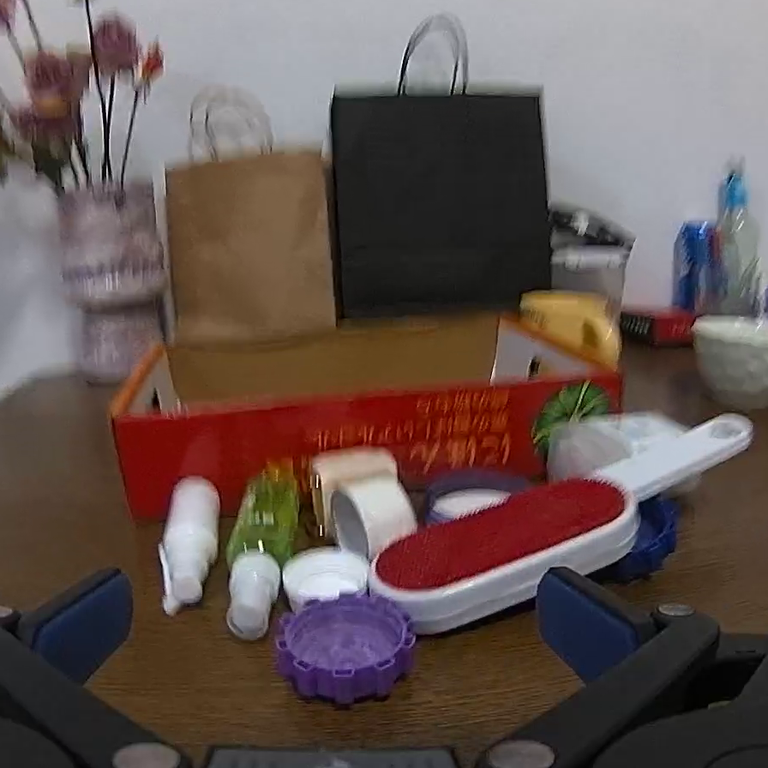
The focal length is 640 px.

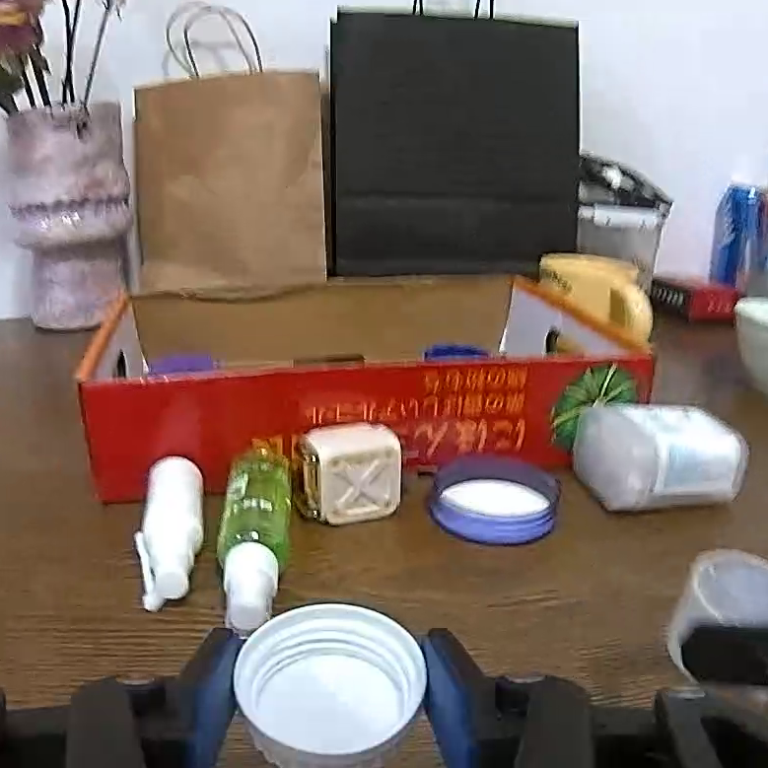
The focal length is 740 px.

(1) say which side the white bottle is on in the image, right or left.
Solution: left
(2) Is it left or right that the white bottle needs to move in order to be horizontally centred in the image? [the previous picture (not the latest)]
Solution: right
